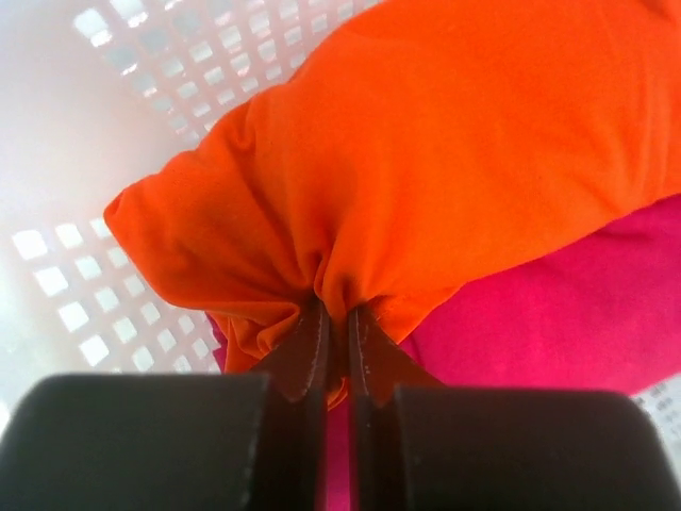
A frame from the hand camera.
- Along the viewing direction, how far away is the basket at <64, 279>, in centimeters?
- 19.6cm.
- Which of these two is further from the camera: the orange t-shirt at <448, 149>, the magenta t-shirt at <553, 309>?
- The magenta t-shirt.
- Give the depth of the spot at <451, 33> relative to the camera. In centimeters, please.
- 13.8cm.
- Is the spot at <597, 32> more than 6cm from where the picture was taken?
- Yep.
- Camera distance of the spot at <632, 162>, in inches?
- 6.0in.
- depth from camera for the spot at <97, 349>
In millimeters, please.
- 201mm.
